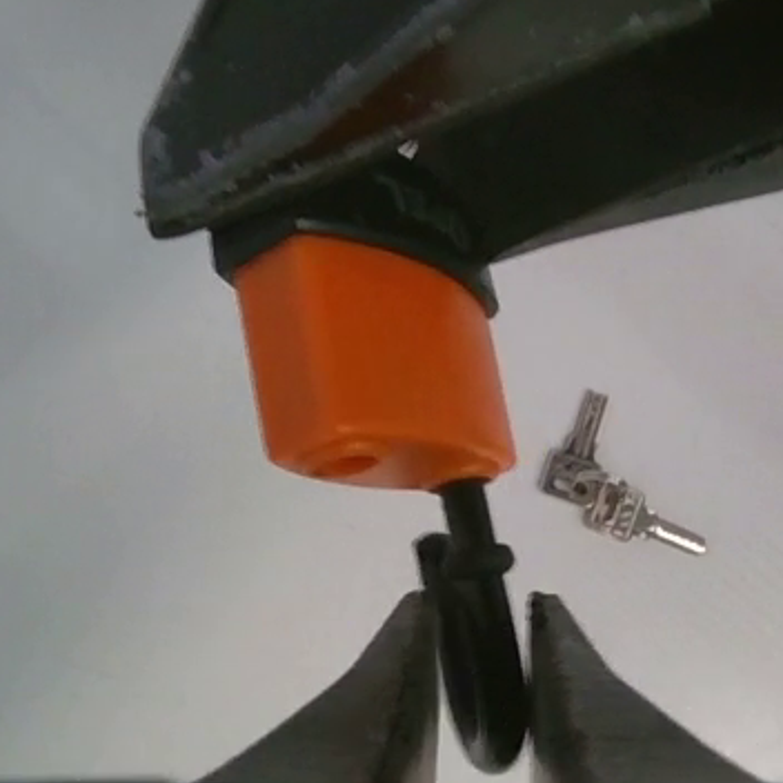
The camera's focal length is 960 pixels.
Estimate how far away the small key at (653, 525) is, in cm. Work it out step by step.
True span ≈ 4.3 cm
Opposite edges: (591, 497), (706, 549)
Apparent span = √((706 - 591)² + (549 - 497)²) = 126 px
Depth = focal length × true span / apparent span = 960 × 4.3 / 126 = 32.8 cm
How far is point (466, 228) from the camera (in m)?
0.134
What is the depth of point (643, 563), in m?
0.317
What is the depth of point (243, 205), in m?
0.113
